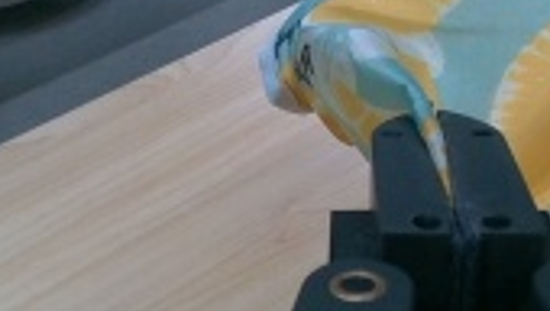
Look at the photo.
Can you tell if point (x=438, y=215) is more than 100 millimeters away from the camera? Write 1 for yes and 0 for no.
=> 0
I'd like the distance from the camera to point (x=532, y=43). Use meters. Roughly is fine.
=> 0.11
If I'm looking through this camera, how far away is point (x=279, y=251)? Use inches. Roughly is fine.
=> 14
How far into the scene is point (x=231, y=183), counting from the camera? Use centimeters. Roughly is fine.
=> 39
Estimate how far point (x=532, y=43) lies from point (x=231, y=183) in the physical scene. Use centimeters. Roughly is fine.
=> 29
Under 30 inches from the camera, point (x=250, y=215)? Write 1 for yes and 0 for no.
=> 1
